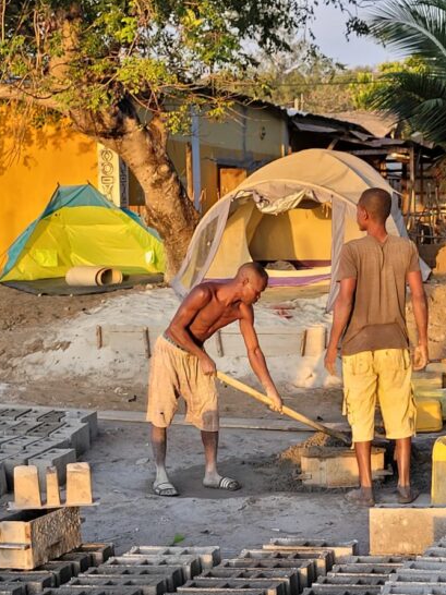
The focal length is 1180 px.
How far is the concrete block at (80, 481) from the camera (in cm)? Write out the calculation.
Edges: (78, 462), (78, 506)
True size ≈ 20.3 cm
Size in the image = 506 − 462 = 44 px
Distance = focal length × true size ÷ size in the image = 1180 × 20.3 ÷ 44 = 544.4 cm
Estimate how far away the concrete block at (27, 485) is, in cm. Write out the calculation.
Edges: (27, 465), (27, 509)
True size ≈ 19.8 cm
Size in the image = 509 − 465 = 44 px
Distance = focal length × true size ÷ size in the image = 1180 × 19.8 ÷ 44 = 531.0 cm
